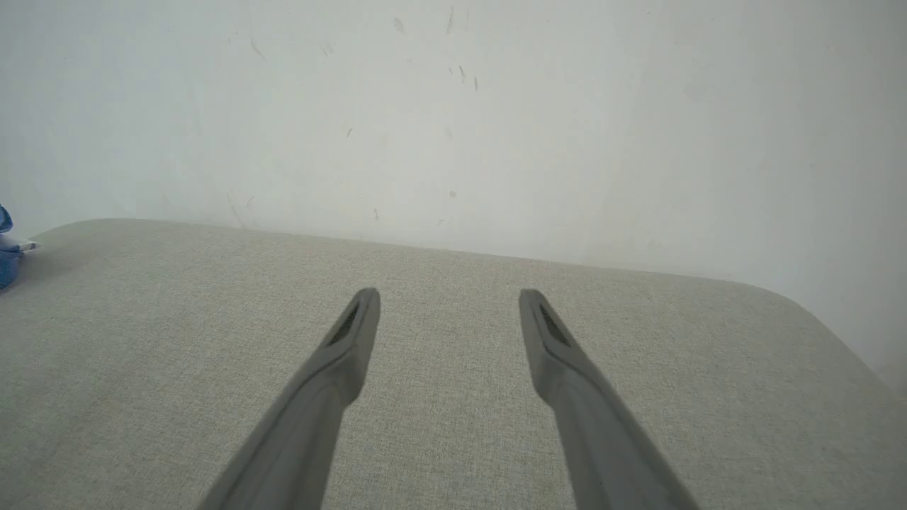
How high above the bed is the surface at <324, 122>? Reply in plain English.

The surface at <324, 122> is 12.4 cm above the bed.

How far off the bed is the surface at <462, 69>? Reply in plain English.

Relative to the bed, the height of the surface at <462, 69> is 19.9 cm.

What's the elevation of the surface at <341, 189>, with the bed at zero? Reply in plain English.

Measured up from the bed, the surface at <341, 189> is at 2.4 cm.

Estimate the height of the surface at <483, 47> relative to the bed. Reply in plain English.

Relative to the bed, the height of the surface at <483, 47> is 22.3 cm.

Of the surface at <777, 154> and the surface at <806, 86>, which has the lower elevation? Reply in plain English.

The one that's lower is the surface at <777, 154>.

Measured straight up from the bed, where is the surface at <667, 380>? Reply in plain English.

Measured up from the bed, the surface at <667, 380> is at 0.0 cm.

